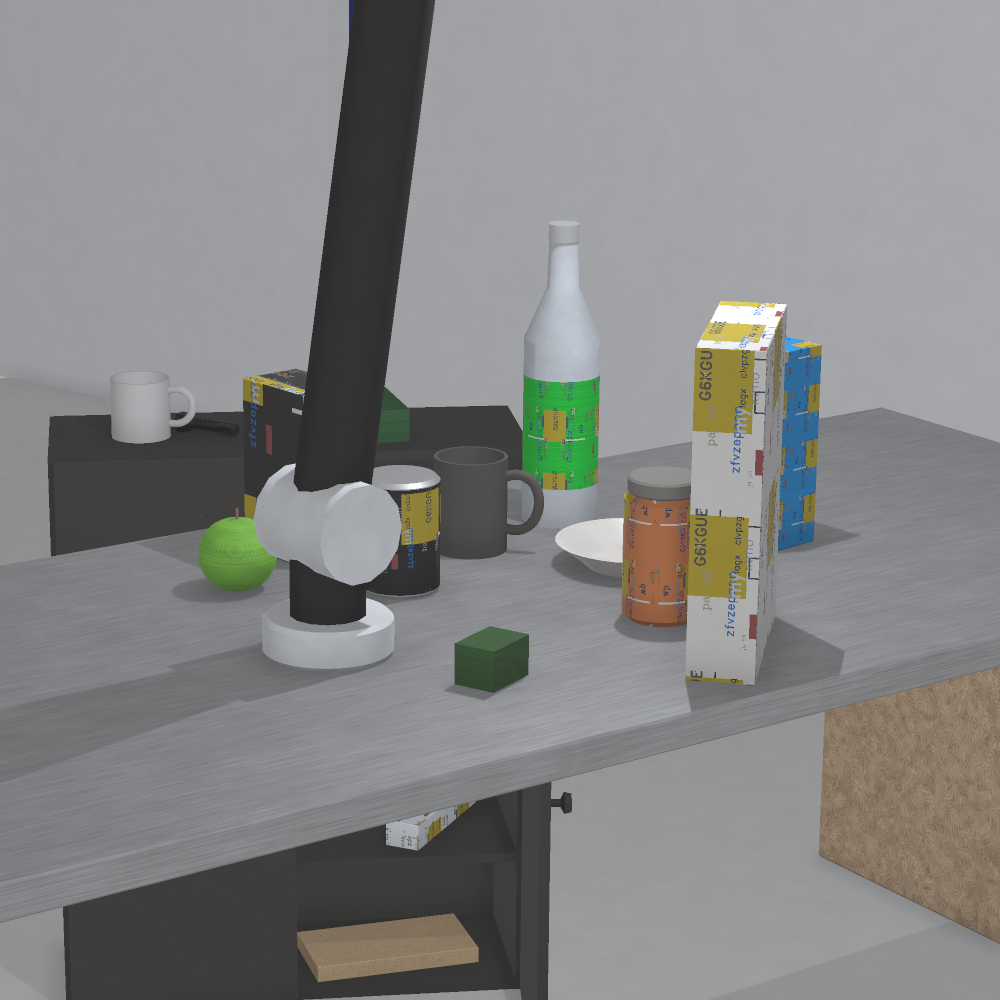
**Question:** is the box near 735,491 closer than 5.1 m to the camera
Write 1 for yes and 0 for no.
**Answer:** 1

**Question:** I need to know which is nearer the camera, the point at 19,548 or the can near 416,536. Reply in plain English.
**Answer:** Measured from the camera, the closer of the point at 19,548 and the can near 416,536 is the can near 416,536.

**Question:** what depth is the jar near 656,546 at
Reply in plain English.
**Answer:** The jar near 656,546 appears at a camera distance of 2.52 m.

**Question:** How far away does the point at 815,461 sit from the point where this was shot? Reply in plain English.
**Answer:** The depth at the point at 815,461 is 2.79 m.

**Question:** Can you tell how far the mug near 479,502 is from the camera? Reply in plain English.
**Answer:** Measured from the camera, the mug near 479,502 is 2.73 m away.

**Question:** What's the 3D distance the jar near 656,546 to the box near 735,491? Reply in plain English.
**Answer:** Taking depth into account, the jar near 656,546 and the box near 735,491 are 0.18 m apart.

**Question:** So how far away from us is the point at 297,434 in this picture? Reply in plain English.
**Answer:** The distance between the lens and the point at 297,434 is 2.68 m.

